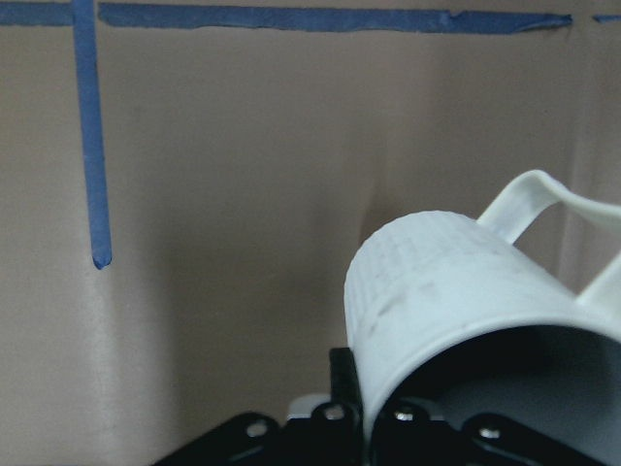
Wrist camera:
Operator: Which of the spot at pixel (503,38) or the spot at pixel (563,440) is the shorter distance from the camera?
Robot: The spot at pixel (563,440).
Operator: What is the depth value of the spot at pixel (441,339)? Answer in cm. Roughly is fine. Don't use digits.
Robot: Thirteen centimetres.
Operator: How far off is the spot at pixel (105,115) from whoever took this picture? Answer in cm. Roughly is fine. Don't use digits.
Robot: Twenty-one centimetres.
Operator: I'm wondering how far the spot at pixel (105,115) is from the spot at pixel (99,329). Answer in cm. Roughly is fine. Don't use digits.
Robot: Eleven centimetres.
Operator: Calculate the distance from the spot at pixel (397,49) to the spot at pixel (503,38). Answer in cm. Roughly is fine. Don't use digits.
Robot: Five centimetres.
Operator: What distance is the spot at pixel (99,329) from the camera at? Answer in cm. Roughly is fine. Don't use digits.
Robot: Twenty-three centimetres.
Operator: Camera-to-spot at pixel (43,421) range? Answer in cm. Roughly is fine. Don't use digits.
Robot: Twenty-four centimetres.
